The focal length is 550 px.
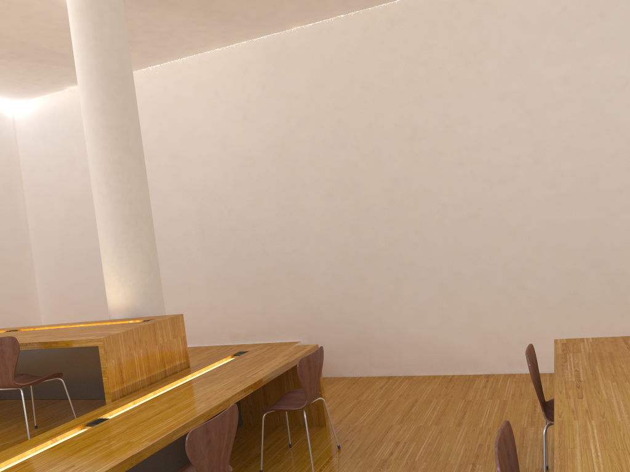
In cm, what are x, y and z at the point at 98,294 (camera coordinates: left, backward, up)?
(261, -659, -70)

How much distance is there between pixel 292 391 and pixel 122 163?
7.07 ft

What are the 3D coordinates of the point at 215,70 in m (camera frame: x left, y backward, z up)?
(1.06, -5.76, 1.75)

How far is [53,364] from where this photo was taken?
4415 millimetres

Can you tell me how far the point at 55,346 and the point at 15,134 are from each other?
15.4 ft

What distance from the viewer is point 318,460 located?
3454 millimetres

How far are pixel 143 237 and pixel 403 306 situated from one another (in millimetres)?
2403

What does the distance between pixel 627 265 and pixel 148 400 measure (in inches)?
146

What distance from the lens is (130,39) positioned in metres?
5.27

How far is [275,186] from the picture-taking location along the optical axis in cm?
555

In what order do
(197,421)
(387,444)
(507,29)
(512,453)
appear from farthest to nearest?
(507,29) > (387,444) > (197,421) > (512,453)

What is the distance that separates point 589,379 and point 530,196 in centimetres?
242

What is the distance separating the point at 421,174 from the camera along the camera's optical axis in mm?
4946

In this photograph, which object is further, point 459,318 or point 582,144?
point 459,318

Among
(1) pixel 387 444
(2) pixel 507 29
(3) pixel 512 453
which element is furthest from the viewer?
(2) pixel 507 29

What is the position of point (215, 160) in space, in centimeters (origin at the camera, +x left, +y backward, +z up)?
(106, -582, 80)

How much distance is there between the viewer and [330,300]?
5.37 meters

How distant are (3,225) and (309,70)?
14.0ft

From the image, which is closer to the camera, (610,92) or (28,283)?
(610,92)

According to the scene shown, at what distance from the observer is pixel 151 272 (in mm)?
4279

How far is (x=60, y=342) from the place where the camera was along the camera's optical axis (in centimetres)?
336

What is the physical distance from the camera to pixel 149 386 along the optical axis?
344 centimetres

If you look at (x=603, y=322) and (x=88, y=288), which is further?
(x=88, y=288)
